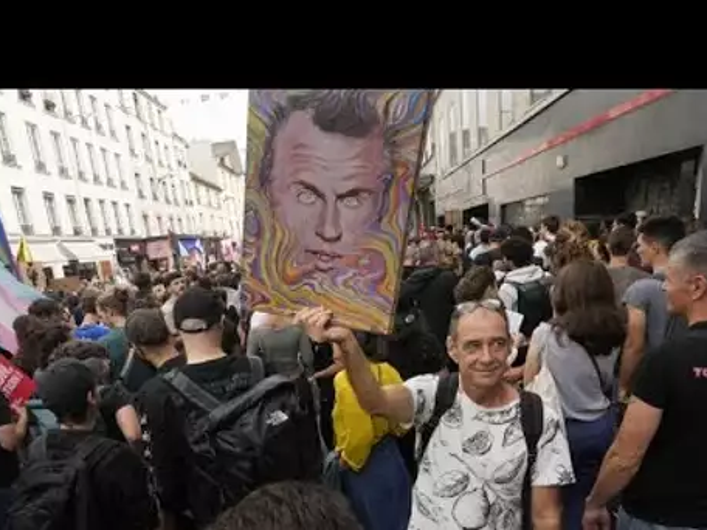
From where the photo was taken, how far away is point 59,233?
2733 cm

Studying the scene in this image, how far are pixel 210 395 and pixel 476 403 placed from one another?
118 cm

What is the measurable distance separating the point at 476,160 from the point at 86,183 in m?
23.5

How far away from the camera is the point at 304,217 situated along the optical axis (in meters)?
1.67

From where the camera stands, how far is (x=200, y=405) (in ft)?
7.52

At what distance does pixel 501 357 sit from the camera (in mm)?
1845

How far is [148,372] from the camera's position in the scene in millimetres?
3435

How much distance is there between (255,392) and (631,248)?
3165 millimetres

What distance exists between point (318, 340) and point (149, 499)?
1.27 meters

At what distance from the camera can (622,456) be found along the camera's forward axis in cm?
192

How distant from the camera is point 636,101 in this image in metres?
7.87

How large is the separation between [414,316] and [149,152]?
140 feet

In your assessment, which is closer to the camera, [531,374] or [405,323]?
[531,374]

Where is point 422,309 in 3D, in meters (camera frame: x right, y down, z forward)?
(0.62, 0.39, 4.63)

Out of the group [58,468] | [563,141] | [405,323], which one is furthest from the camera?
[563,141]

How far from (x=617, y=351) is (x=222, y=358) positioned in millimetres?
1910

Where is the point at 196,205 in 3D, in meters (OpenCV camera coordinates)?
(-15.78, -5.99, 51.92)

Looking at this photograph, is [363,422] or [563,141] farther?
[563,141]

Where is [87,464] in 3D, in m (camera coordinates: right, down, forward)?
(-1.10, 0.82, 2.14)

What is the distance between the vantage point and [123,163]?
122ft

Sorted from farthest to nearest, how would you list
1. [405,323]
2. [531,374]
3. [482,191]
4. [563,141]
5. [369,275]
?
[482,191]
[563,141]
[405,323]
[531,374]
[369,275]

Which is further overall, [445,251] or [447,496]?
[445,251]

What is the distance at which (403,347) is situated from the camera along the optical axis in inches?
131
